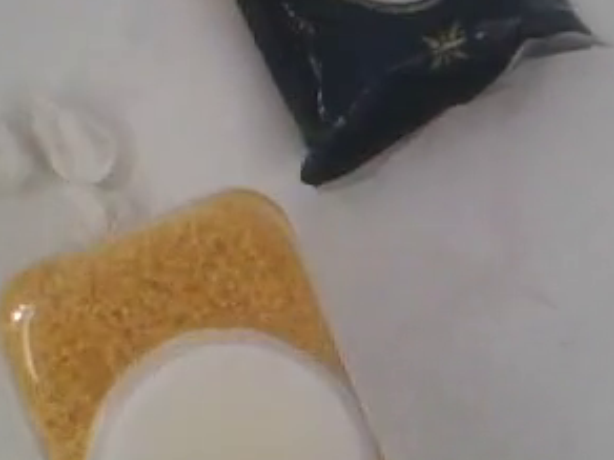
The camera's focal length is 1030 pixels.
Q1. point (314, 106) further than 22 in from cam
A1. No

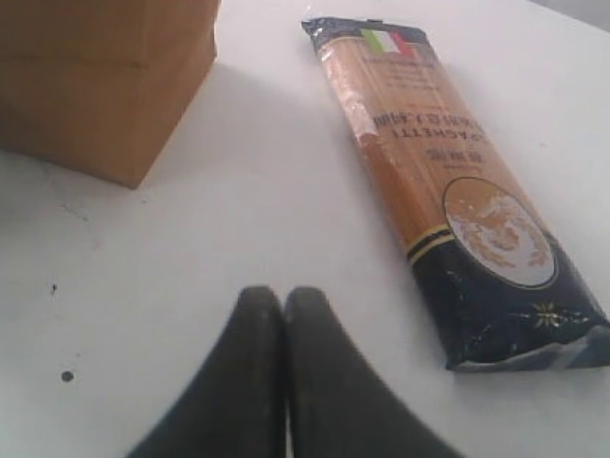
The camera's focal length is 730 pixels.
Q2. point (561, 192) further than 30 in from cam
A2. No

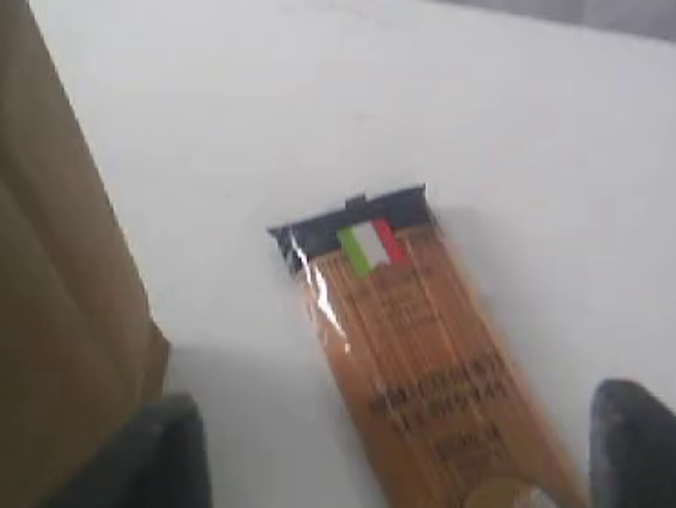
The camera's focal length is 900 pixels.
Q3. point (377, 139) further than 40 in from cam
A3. No

